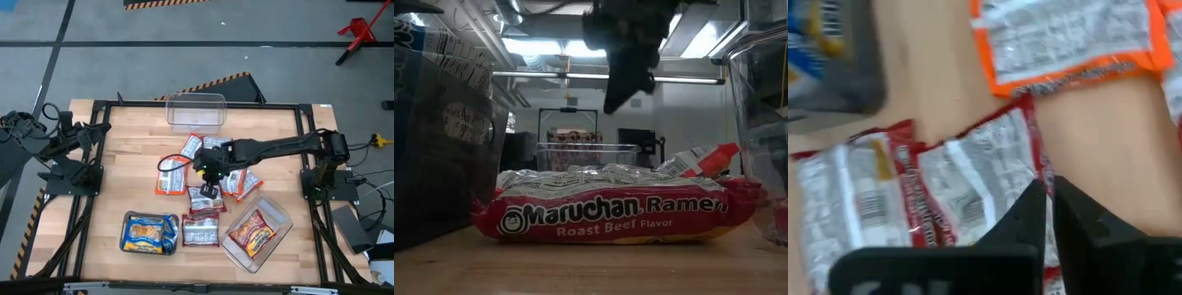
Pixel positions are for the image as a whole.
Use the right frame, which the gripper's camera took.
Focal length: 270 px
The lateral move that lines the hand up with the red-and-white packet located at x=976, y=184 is 4.3 cm to the left.
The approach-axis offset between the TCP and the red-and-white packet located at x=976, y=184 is 8.4 cm.
